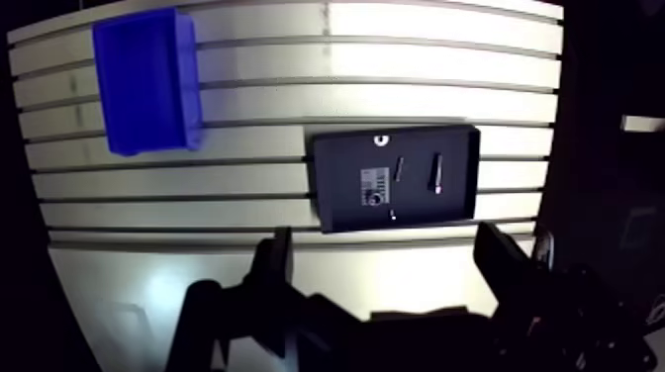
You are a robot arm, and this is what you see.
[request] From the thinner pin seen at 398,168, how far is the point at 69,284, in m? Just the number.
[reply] 0.569
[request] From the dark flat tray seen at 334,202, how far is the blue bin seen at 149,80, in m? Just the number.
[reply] 0.287
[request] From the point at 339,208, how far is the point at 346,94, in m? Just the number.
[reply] 0.149
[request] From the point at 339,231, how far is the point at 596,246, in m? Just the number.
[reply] 1.932
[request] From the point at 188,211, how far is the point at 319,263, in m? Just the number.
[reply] 0.197
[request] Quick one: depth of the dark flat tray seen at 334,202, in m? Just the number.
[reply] 0.496
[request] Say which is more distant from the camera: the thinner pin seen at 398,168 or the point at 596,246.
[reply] point at 596,246
